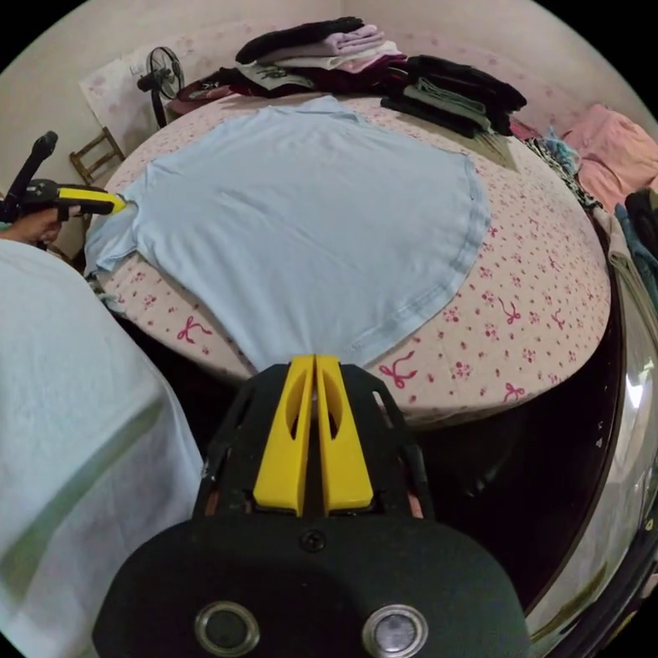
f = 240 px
The spot at 232,353 is at a depth of 19.7 cm.
By my estimate, the spot at 414,230 is 26.0 cm from the camera.
Looking through the camera, the spot at 415,315 is about 21.4 cm away.
Taking depth into account, the spot at 415,315 and the spot at 129,270 are 35.2 cm apart.
The depth at the spot at 349,354 is 19.6 cm.
Measured from the camera, the spot at 129,270 is 24.3 cm away.
The direct distance between the spot at 349,354 and the spot at 253,250 works out to 15.3 cm.
Comparing how far the spot at 253,250 and the spot at 495,402 are from the camera, the nearer is the spot at 495,402.
